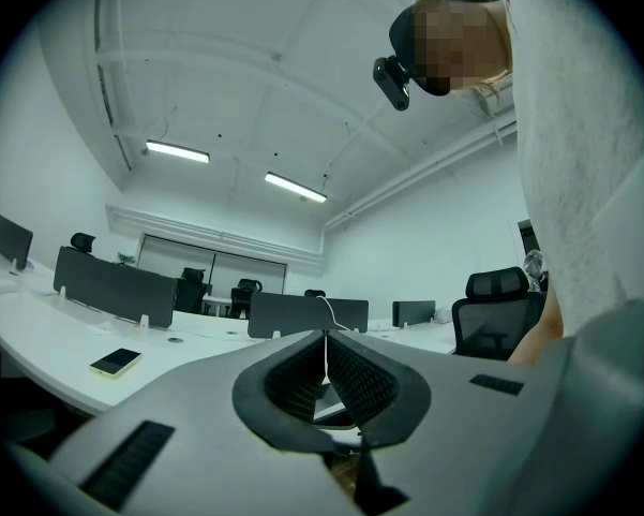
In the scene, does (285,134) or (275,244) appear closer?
(285,134)

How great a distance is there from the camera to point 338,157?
8.892 feet

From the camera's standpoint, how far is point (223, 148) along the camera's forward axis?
2504mm

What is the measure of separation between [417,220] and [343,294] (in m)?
2.175

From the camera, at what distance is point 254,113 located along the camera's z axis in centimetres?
193.7

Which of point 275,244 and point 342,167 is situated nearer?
point 342,167

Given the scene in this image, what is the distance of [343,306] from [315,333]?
995 millimetres

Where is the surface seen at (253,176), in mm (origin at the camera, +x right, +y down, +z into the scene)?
(-1550, -1827, 3250)

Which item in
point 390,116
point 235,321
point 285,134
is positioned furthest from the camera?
point 285,134

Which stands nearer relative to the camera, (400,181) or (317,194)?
(400,181)

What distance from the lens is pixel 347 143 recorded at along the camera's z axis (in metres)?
2.395

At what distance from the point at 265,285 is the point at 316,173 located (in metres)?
3.053

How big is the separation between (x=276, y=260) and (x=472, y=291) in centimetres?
405.7

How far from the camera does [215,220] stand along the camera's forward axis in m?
3.357

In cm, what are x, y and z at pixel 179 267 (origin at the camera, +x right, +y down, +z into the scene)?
(-345.7, 25.7, 320.3)

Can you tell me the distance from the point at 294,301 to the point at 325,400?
2.013 ft

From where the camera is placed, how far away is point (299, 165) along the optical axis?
3.020 meters

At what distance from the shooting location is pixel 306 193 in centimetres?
290.6

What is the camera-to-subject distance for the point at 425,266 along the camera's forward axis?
7.043 feet

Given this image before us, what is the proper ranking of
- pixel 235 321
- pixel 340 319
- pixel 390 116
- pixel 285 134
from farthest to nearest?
1. pixel 285 134
2. pixel 390 116
3. pixel 235 321
4. pixel 340 319

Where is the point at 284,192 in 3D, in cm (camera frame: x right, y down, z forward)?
(-92.0, -159.6, 372.9)

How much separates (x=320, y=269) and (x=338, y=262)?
2.612ft

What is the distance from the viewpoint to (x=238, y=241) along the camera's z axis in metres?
3.488
